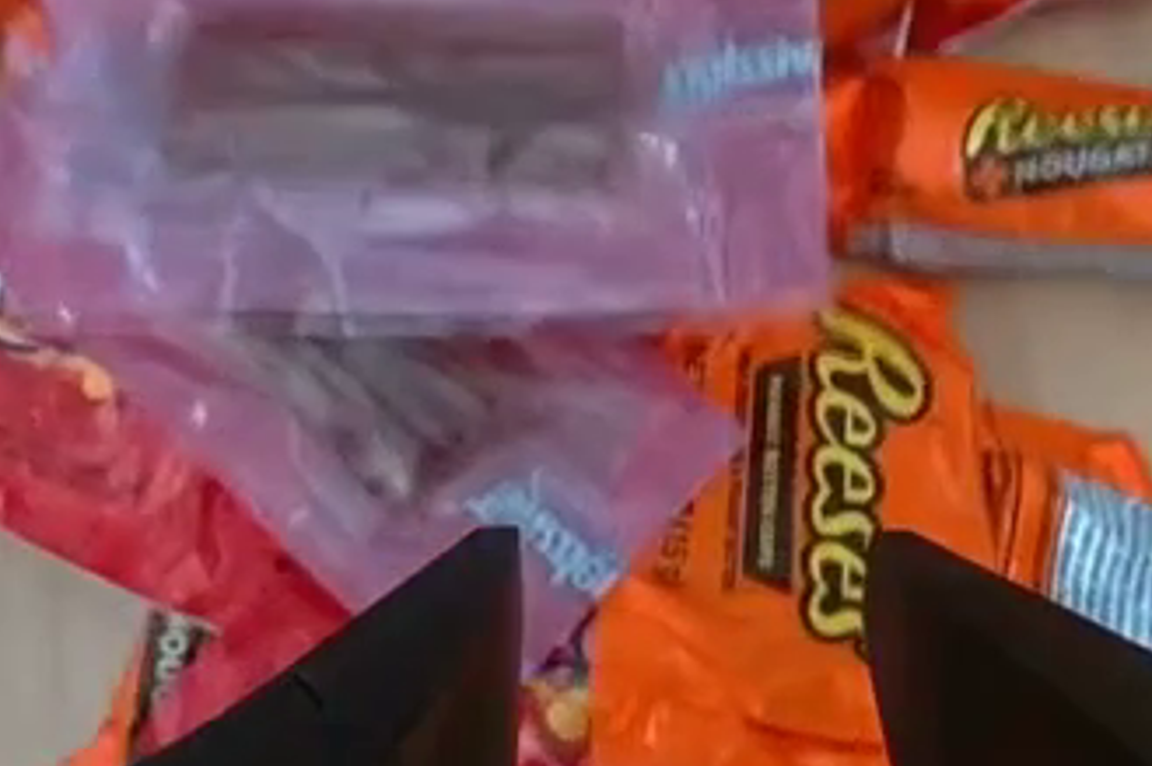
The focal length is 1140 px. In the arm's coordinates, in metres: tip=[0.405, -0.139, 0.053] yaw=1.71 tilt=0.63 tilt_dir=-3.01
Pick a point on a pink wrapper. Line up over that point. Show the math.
Pink wrapper: at (400, 110)
Where the gripper would land: (693, 609)
Error right in the image ≈ -0.038 m
Error up in the image ≈ 0.066 m
Image right, in the arm's axes = (cos(yaw), sin(yaw)) = (cos(1.71), sin(1.71)) = (-0.139, 0.990)
Image up, in the arm's axes = (-sin(yaw), cos(yaw)) = (-0.990, -0.139)
Move = error right * image right + error up * image up = -0.038 * (-0.139, 0.990) + 0.066 * (-0.990, -0.139) = (-0.060, -0.047) m
New position = tip + move = (0.405, -0.139) + (-0.060, -0.047) = (0.345, -0.186) m
Length of the move = sqrt((-0.060)^2 + (-0.047)^2) = 0.076 m
Lined up to begin with (within 0.02 m)? 0.076 >= 0.02, so no
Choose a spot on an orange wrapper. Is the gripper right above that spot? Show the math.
Orange wrapper: at (786, 564)
Where the gripper would land: (693, 609)
Error right in the image ≈ 0.012 m
Error up in the image ≈ 0.005 m
Image right, in the arm's axes = (cos(yaw), sin(yaw)) = (cos(1.71), sin(1.71)) = (-0.139, 0.990)
Image up, in the arm's axes = (-sin(yaw), cos(yaw)) = (-0.990, -0.139)
Move = error right * image right + error up * image up = 0.012 * (-0.139, 0.990) + 0.005 * (-0.990, -0.139) = (-0.007, 0.011) m
New position = tip + move = (0.405, -0.139) + (-0.007, 0.011) = (0.398, -0.128) m
Length of the move = sqrt((-0.007)^2 + 0.011^2) = 0.013 m
Lined up (within 0.02 m)? 0.013 < 0.02, so yes
